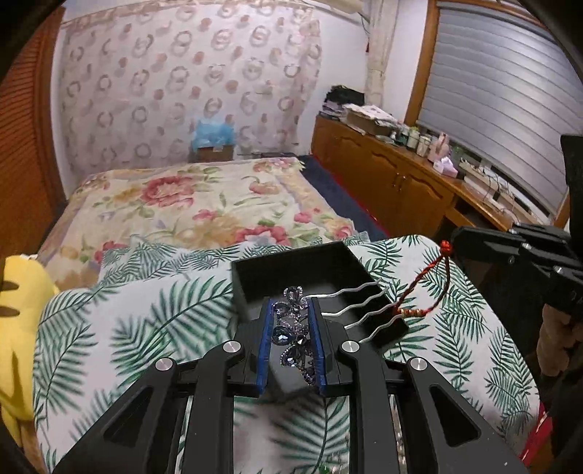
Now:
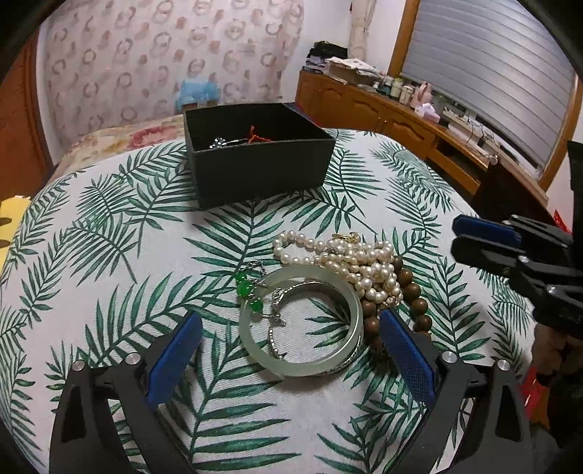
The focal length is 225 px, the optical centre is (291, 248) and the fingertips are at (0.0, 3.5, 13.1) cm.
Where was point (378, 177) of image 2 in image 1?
[427, 320]
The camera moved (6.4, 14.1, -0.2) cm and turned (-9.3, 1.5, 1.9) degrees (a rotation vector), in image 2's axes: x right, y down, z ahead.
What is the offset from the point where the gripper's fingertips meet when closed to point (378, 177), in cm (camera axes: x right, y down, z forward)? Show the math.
Same point in image 1: (427, 320)
Lens distortion: too large to triangulate
Depth by eye: about 27.1 cm
Right of the camera: about 11.5 cm
Down from the camera: about -9.3 cm
Offset = (right, down, depth) - fingertips = (11.5, -9.3, 27.1) - (0.0, 3.5, 13.1) = (11.5, -12.8, 14.0) cm
Between the fingers? no
